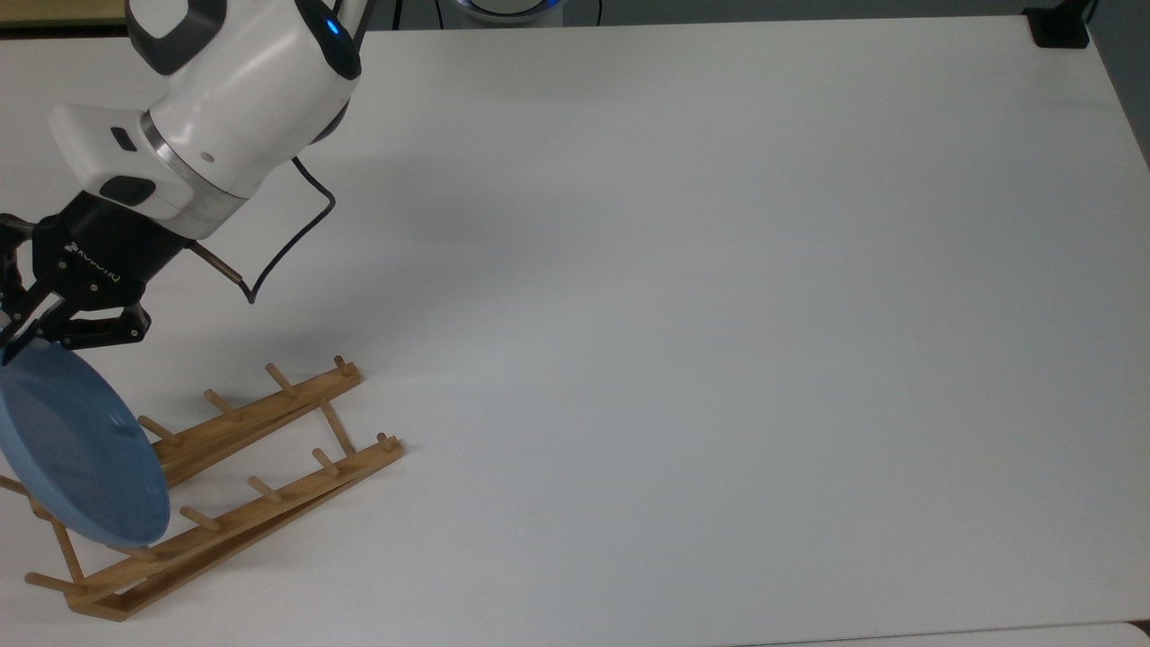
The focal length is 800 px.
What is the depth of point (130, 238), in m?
0.558
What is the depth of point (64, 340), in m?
0.604
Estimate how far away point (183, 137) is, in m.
0.533
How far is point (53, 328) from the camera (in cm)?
59.8
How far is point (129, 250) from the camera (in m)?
0.561
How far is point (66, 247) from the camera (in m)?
0.575
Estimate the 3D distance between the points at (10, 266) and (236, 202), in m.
0.172
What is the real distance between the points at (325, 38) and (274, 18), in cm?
3.3
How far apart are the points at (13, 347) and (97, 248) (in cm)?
12.7
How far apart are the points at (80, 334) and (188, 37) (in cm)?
24.0
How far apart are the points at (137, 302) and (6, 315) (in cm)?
8.7
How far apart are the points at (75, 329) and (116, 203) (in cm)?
12.8
